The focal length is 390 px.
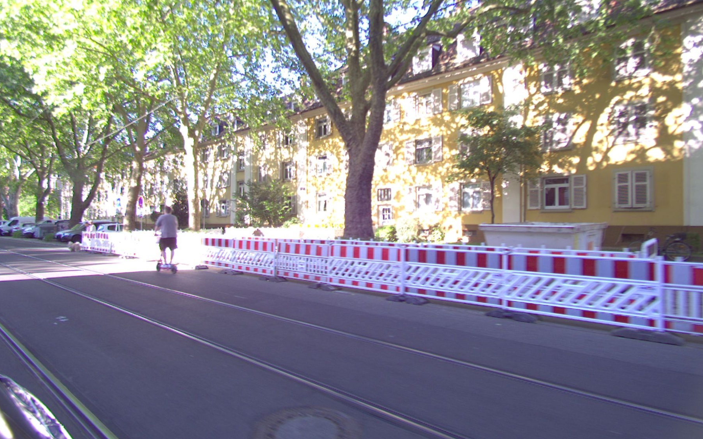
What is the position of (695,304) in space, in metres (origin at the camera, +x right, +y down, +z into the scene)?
(4.44, 1.07, 5.15)

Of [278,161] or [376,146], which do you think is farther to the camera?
[278,161]

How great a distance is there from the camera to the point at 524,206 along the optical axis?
2061 centimetres

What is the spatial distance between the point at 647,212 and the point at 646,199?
0.53 m

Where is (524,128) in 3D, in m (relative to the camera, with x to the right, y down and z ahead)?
(7.74, -3.98, 17.54)

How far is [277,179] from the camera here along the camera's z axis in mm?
34707

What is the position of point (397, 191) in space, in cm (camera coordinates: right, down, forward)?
(303, -182, 2579)

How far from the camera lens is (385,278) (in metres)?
9.94

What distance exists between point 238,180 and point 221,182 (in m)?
3.64

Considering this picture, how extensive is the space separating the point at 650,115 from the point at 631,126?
786 mm

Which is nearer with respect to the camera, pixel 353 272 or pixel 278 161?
pixel 353 272

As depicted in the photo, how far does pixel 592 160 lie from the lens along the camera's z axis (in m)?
18.7

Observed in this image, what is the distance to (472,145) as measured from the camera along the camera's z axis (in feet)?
60.4

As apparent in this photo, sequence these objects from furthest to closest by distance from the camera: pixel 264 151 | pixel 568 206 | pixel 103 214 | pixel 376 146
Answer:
pixel 103 214
pixel 264 151
pixel 568 206
pixel 376 146

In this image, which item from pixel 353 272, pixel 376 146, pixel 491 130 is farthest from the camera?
pixel 491 130

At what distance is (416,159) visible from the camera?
24989 millimetres

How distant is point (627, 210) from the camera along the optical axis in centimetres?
1774

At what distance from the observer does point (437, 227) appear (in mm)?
23162

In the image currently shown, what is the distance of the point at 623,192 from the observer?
17815 mm

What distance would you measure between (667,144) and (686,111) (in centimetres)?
143

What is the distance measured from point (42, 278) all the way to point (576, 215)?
70.1ft

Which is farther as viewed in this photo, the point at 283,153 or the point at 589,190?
the point at 283,153

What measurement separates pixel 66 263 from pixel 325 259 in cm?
1266
